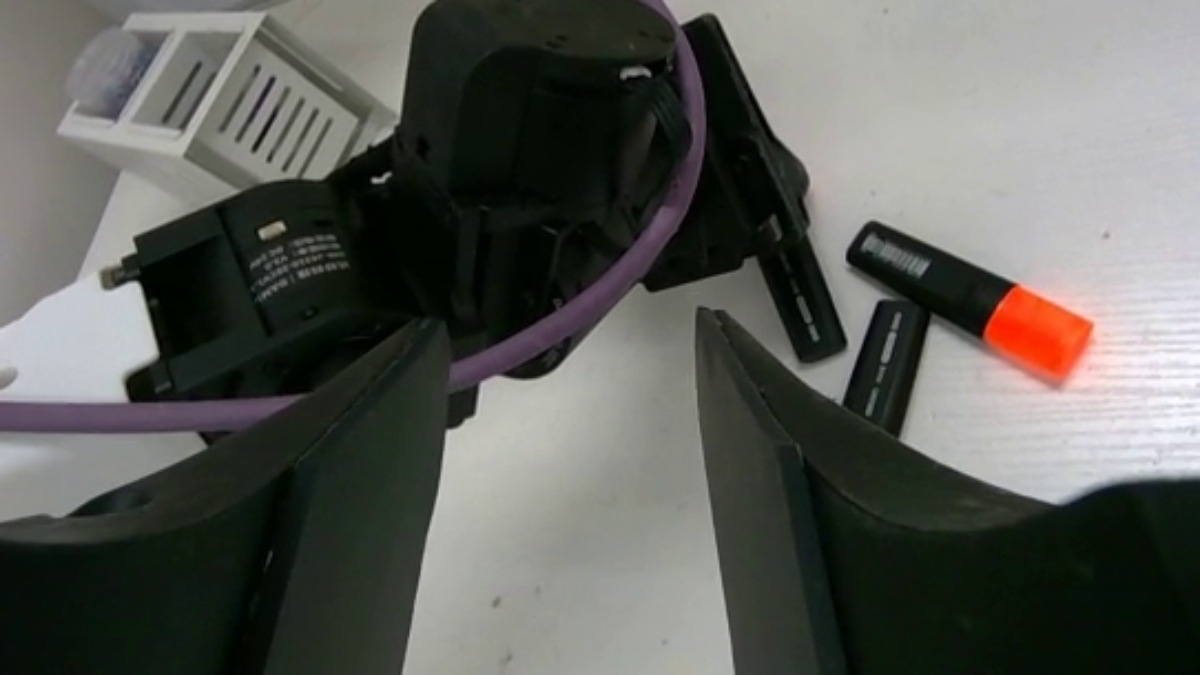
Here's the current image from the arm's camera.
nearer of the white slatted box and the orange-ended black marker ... The orange-ended black marker.
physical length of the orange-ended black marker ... 4.1 in.
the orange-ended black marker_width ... 1.0 in.
